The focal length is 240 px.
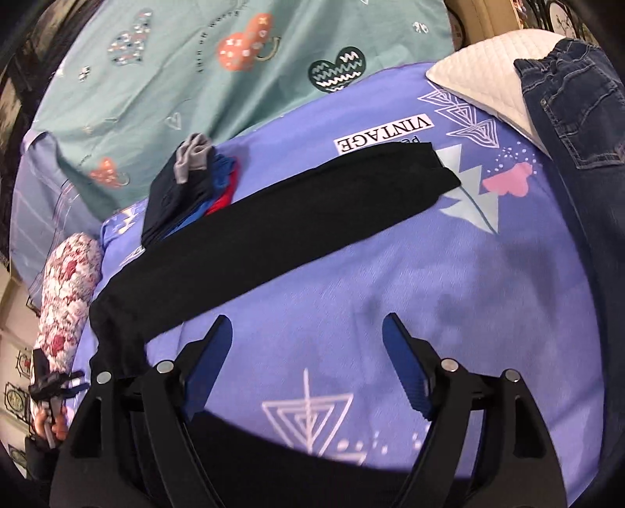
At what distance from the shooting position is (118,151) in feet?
1.629

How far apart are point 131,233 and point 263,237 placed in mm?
546

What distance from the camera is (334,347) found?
206 mm

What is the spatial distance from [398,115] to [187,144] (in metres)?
0.382

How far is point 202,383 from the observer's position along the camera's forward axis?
7.3cm

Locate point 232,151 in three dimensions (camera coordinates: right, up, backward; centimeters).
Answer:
(-17.6, 23.7, -49.1)

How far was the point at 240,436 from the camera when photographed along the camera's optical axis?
179 mm

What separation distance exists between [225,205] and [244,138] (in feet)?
0.676

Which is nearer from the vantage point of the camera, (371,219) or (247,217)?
(371,219)

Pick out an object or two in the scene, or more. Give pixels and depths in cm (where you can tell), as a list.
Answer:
- teal quilt (176, 67)
- pants (274, 231): 31.6 cm
- floral pillow (66, 289)
- bare sheet (430, 274): 20.7 cm
- white pillow (481, 74)

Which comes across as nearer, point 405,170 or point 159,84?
point 405,170

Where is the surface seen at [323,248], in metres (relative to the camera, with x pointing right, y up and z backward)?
(0.016, 0.008, -0.278)

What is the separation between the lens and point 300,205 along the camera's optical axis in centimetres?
32.0

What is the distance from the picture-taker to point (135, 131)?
47.1 centimetres

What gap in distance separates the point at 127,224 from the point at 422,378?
86.9cm

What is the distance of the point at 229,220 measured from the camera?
360 millimetres

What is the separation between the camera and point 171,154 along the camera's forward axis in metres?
0.553

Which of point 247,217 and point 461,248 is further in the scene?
point 247,217
